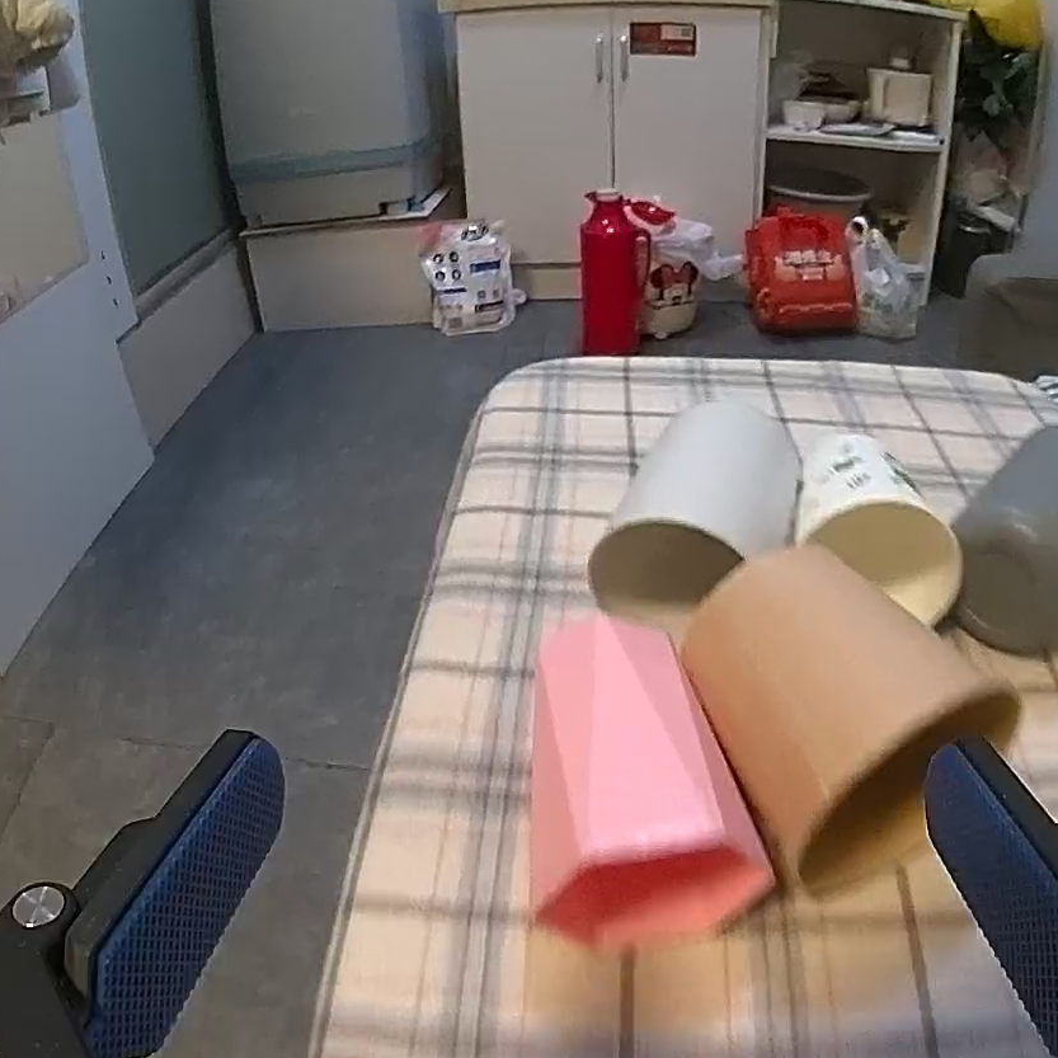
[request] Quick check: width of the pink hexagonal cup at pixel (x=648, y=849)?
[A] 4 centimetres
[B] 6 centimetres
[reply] [B] 6 centimetres
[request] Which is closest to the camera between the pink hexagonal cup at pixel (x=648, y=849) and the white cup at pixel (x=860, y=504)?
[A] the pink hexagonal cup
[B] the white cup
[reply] [A] the pink hexagonal cup
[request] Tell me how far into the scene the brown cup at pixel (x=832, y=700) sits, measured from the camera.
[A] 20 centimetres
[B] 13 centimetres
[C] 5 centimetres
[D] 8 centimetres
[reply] [A] 20 centimetres
